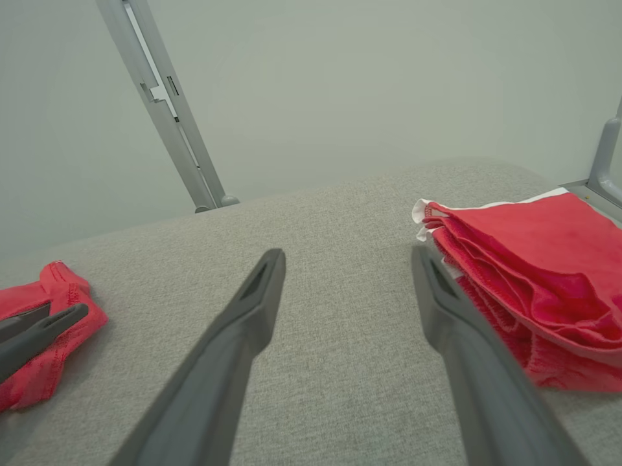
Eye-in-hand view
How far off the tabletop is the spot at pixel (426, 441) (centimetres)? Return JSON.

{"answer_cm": 0.0}

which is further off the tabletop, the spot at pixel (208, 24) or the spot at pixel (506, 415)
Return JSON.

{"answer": "spot at pixel (208, 24)"}

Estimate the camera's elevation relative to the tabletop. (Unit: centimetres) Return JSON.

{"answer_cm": 18.1}

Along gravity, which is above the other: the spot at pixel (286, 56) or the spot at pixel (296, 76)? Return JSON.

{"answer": "spot at pixel (286, 56)"}

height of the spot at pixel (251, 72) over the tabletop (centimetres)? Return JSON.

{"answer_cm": 10.2}

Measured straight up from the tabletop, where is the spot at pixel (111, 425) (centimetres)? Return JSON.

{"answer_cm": 0.0}

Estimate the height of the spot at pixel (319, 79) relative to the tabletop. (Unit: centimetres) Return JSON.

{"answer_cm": 6.9}

